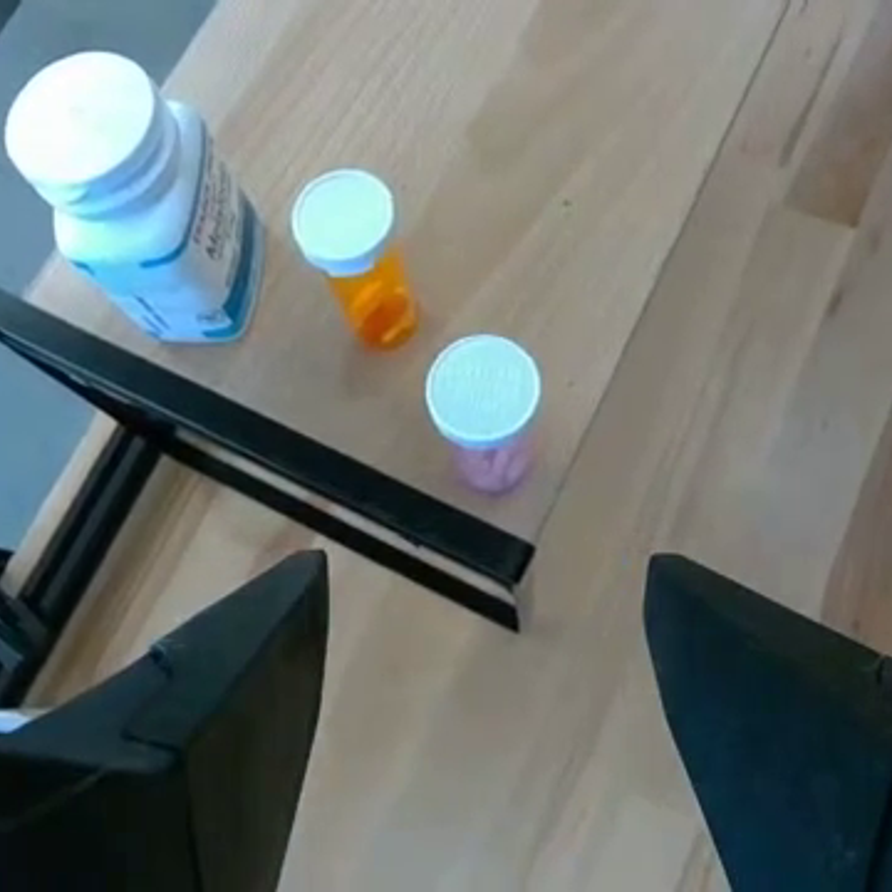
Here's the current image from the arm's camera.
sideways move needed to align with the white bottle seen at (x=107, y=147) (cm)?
8.7 cm to the left
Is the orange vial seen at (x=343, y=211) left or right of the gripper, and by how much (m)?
0.032 m to the left
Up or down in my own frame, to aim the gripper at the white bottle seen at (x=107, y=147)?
Up
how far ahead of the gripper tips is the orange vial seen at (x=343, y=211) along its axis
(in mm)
113 mm
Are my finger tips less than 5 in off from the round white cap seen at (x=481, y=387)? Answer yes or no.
Yes
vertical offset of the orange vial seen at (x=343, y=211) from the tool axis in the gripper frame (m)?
0.044 m up
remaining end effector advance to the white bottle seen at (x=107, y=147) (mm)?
106 mm
